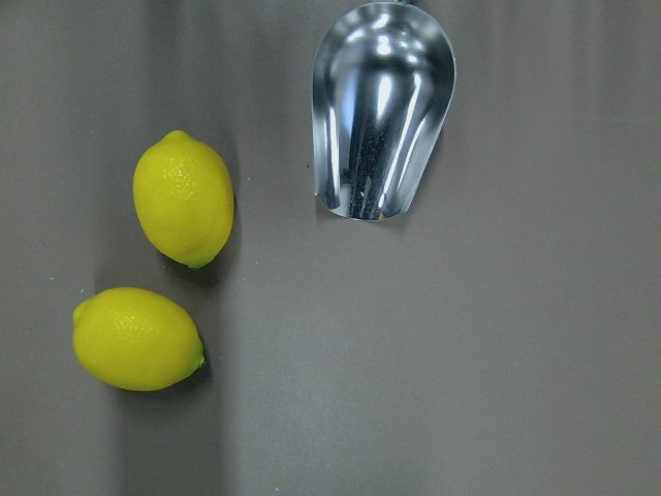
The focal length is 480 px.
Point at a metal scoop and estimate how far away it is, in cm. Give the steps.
Location: (382, 113)
Opposite edges: (312, 111), (448, 111)
Apparent span = 448 − 312 = 136 px
Real span ≈ 9.6 cm
Depth = focal length × real span / apparent span = 480 × 9.6 / 136 = 33.9 cm
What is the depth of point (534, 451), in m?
0.387
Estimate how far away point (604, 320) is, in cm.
38.1
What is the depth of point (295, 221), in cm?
36.8
